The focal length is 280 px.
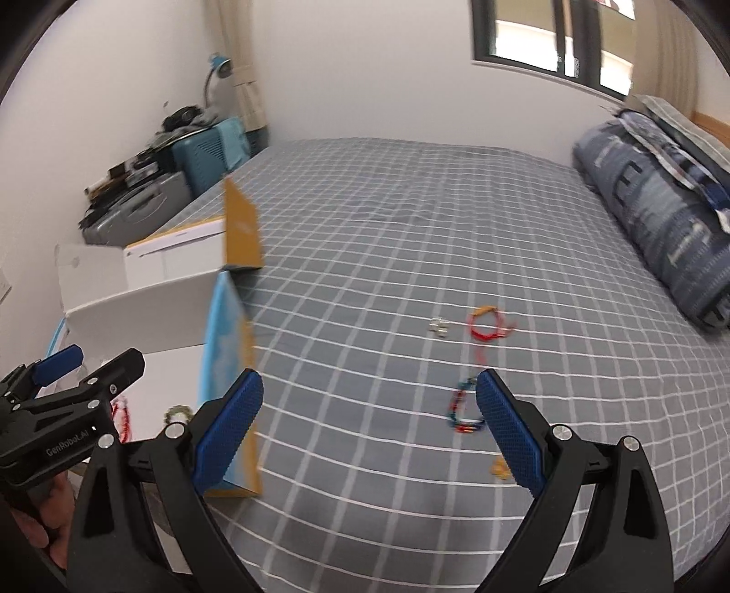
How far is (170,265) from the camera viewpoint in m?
0.476

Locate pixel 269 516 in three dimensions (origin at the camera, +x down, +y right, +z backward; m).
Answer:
(0.213, -0.101, -0.197)

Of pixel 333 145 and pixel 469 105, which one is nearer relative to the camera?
pixel 469 105

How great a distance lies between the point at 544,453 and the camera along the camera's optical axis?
6.0cm

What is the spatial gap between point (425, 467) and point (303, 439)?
5.13 inches

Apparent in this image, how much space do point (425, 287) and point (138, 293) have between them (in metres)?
0.434

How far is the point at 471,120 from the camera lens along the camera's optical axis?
92.7 cm

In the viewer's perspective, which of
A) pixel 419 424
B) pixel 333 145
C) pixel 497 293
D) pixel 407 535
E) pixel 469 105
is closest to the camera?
pixel 407 535

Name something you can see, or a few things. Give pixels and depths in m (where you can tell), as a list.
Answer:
- rolled blue quilt (661, 205)
- grey checked bed sheet (387, 219): 0.651 m
- multicoloured bracelet (463, 412)
- red cord bracelet (486, 326)

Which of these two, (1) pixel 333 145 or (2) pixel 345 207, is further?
(1) pixel 333 145

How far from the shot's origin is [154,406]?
0.910 feet

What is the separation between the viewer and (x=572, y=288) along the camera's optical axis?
1.435ft

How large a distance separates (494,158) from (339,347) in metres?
0.951

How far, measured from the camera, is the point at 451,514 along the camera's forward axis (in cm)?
19.8

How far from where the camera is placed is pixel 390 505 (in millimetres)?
212

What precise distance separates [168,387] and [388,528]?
331 millimetres

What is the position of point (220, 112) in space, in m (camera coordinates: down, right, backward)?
(-0.874, -0.725, -0.971)

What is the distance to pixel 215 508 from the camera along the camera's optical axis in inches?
7.70
